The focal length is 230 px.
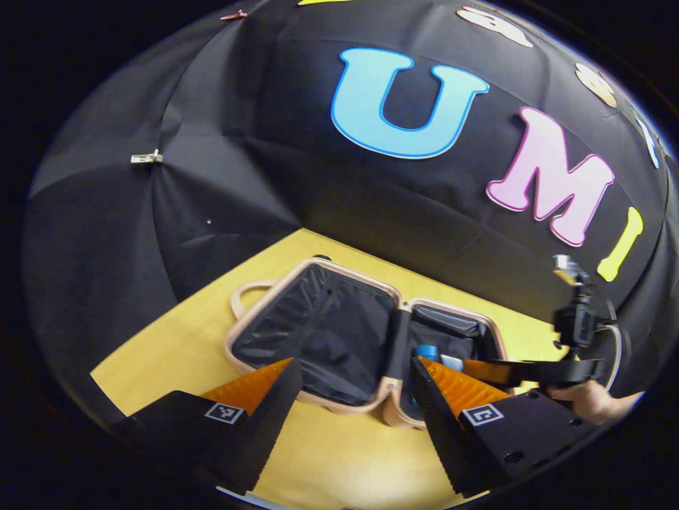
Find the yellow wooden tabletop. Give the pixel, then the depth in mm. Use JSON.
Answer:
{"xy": [189, 354], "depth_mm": 267}

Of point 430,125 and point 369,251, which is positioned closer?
point 430,125

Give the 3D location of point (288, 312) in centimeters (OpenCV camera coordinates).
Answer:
(-8.5, 10.8, 35.8)

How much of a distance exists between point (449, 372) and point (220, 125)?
28.58 inches

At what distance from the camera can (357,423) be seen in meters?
0.235

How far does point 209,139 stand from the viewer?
0.471 meters

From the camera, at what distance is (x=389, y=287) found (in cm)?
46.9

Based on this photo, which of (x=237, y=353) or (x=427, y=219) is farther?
(x=427, y=219)

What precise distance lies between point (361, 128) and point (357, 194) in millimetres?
189

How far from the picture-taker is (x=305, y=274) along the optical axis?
0.458 meters

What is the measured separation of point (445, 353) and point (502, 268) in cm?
33.0

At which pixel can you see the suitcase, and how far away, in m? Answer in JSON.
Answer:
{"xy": [330, 341], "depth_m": 0.327}

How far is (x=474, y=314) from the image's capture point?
0.430 meters

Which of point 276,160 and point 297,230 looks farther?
point 297,230

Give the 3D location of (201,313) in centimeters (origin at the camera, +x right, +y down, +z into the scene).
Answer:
(-25.5, 11.8, 34.6)

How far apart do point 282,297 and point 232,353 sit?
154 millimetres

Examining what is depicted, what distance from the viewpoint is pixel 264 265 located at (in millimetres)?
530

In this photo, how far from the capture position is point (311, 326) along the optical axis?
34.7 centimetres

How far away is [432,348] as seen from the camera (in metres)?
0.373
